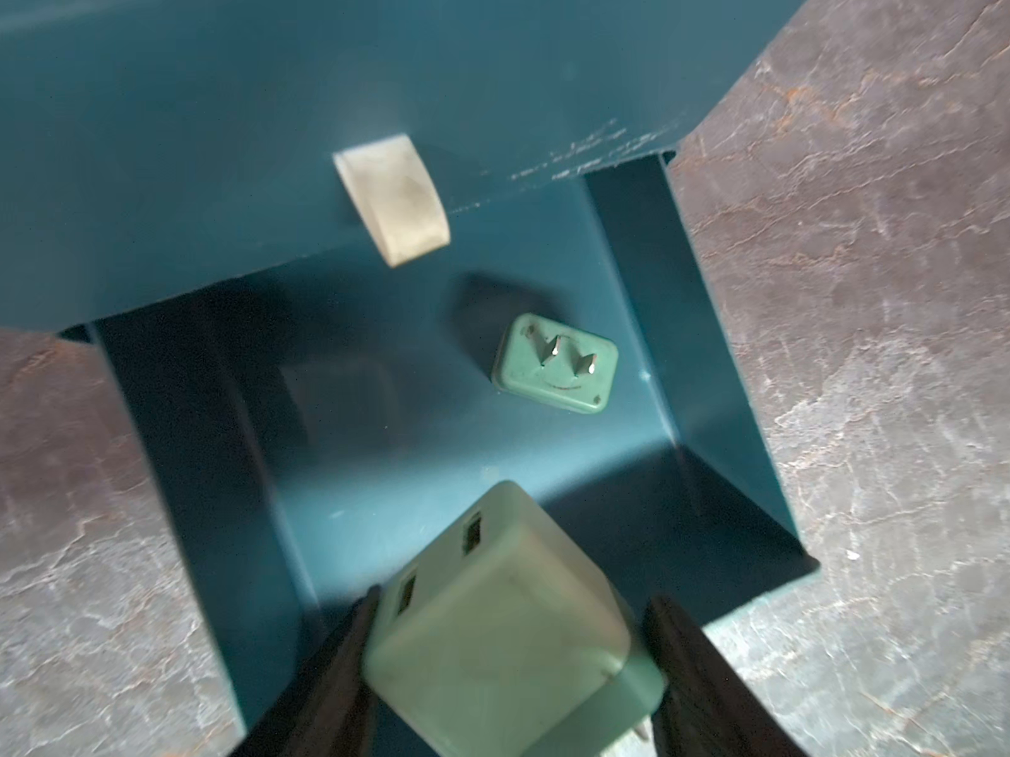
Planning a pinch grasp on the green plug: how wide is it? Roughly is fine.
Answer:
It's about 27 mm across.
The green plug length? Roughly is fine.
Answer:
43 mm end to end.
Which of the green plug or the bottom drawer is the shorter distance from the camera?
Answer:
The green plug is the nearer one.
